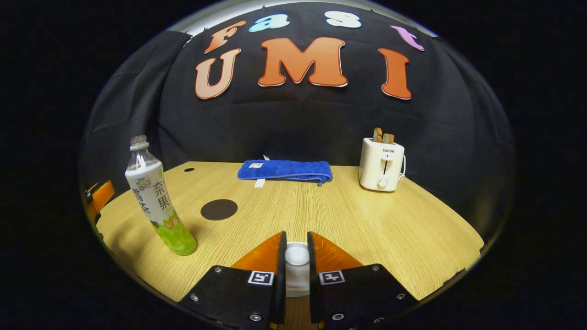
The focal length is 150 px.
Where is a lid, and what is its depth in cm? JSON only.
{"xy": [297, 255], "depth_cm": 11.6}
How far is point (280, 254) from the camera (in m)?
0.106
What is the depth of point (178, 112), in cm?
60.8
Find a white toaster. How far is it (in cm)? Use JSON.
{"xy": [381, 164], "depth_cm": 39.5}
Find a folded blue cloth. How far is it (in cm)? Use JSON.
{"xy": [284, 169], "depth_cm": 55.3}
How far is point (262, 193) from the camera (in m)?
0.429
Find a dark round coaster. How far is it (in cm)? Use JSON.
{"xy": [219, 209], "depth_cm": 32.0}
